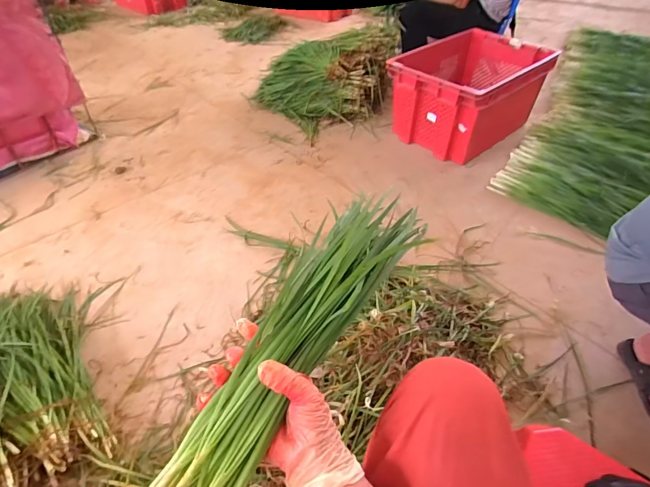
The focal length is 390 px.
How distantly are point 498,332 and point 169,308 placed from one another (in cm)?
83.9

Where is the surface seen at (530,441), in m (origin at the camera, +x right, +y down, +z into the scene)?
(0.302, 0.291, 0.573)

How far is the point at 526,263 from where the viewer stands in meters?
1.18

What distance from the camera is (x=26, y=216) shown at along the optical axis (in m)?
1.29

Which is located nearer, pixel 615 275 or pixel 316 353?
pixel 316 353

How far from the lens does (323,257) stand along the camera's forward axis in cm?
49.6

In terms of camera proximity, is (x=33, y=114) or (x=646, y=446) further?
(x=33, y=114)

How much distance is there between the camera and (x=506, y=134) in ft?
5.73

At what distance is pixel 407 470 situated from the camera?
390 mm

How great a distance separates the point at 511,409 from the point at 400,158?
1.00 metres

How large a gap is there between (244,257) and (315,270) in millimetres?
713

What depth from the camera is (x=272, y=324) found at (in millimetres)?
443

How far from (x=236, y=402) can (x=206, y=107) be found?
5.900ft

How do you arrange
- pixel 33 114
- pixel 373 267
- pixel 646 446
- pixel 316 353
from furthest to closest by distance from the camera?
pixel 33 114 > pixel 646 446 > pixel 373 267 > pixel 316 353

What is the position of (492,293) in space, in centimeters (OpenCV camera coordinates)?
(46.2, 13.9, 107.4)

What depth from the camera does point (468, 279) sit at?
3.574 ft

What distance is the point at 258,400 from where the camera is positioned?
0.39 meters

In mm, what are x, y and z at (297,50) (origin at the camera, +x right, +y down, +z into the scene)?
(-136, -953, 1931)

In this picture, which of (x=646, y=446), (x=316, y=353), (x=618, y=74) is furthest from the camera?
(x=618, y=74)

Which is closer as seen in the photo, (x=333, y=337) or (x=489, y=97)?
(x=333, y=337)

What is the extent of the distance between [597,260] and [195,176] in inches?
52.34

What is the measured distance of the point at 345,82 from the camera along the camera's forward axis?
1.73 metres

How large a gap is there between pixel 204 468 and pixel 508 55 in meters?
1.99
